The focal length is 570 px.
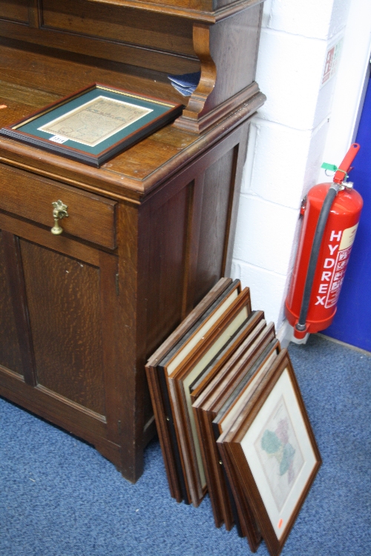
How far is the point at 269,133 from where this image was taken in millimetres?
1648

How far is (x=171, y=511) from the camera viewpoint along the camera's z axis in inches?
63.2

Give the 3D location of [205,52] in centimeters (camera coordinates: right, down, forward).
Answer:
(4, -49, 124)

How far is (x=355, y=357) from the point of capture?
214cm

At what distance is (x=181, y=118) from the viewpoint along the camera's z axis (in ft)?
4.33

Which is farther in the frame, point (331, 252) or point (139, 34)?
point (331, 252)

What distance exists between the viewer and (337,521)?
160cm

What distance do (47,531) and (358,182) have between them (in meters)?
1.40

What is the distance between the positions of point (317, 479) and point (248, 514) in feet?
1.06

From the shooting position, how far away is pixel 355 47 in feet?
5.31

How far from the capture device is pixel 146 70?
1471 millimetres

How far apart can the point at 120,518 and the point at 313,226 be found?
1.01m

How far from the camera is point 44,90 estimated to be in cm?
149

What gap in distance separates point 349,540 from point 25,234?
1.18 m

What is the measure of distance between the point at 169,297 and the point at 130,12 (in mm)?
719

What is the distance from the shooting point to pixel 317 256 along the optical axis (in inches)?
66.4

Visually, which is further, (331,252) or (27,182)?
(331,252)

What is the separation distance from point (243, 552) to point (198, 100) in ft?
3.81

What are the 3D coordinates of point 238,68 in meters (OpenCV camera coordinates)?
(0.13, -0.52, 1.43)

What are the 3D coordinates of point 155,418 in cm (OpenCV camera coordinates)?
(-8, 37, 151)

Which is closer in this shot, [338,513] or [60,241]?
[60,241]
